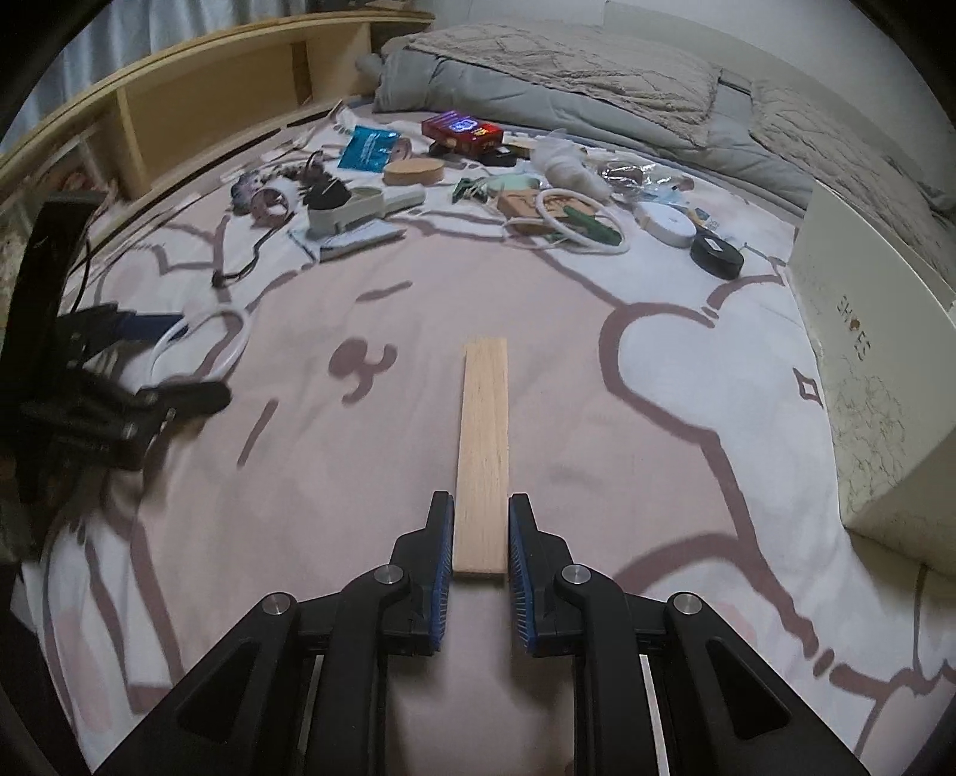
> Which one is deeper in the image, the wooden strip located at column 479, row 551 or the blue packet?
the blue packet
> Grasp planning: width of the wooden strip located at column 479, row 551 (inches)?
around 0.7 inches
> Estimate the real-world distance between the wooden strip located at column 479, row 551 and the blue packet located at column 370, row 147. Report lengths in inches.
around 18.0 inches
